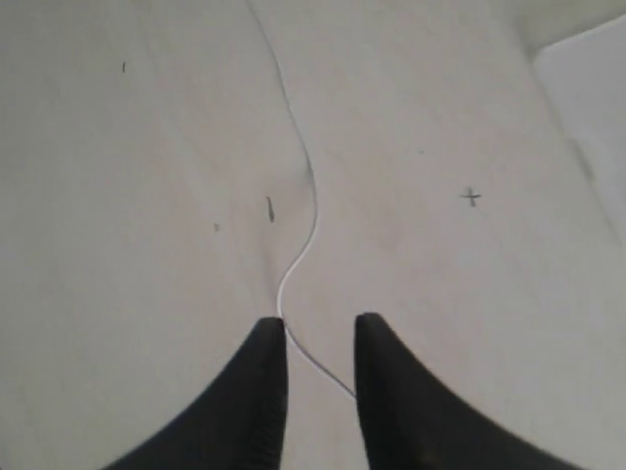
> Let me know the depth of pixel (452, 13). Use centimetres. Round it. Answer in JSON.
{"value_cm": 26}
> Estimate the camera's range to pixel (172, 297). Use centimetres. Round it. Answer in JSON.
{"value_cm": 28}
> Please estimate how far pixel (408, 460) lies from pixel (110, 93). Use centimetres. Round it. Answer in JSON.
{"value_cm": 27}
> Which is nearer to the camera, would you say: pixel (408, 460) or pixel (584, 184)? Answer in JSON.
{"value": "pixel (408, 460)"}
